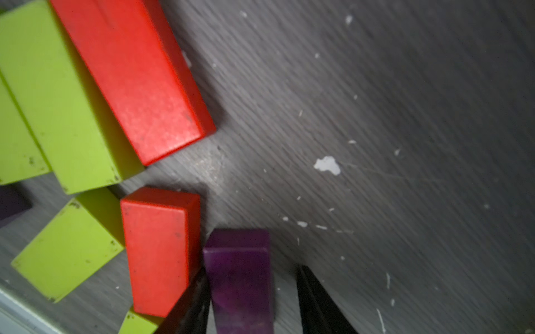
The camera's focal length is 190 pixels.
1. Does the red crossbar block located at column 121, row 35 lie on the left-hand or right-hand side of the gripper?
For the red crossbar block located at column 121, row 35, it's left.
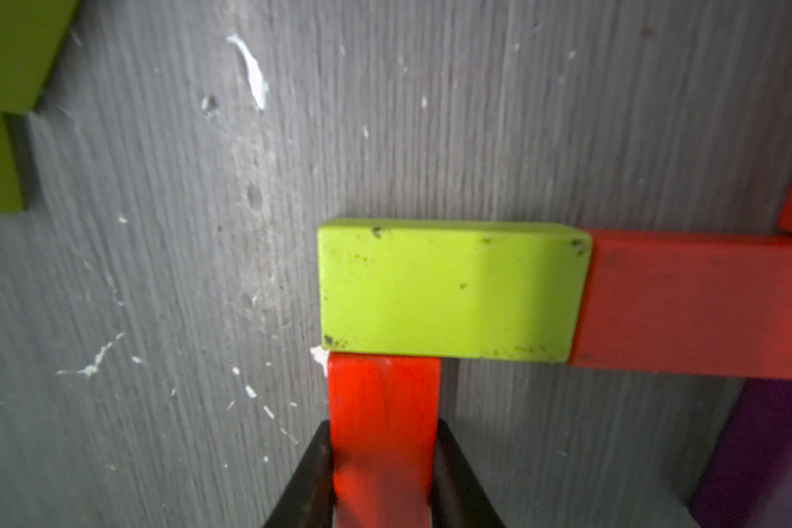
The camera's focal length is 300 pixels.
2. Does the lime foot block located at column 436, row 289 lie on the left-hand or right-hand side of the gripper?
For the lime foot block located at column 436, row 289, it's right.
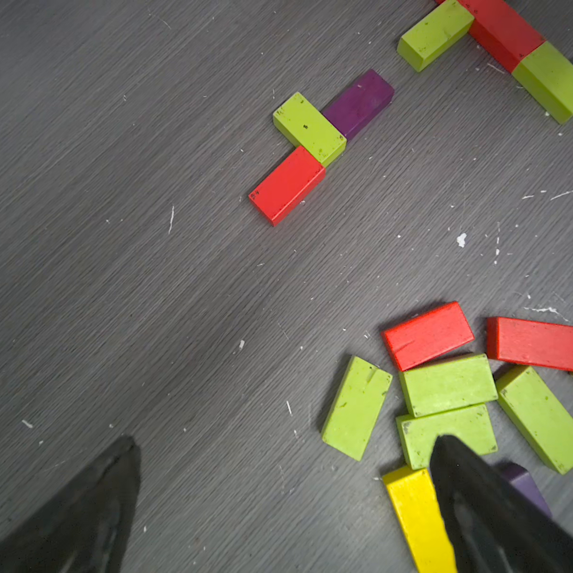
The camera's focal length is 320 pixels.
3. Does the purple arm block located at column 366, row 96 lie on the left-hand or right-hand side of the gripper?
For the purple arm block located at column 366, row 96, it's right.
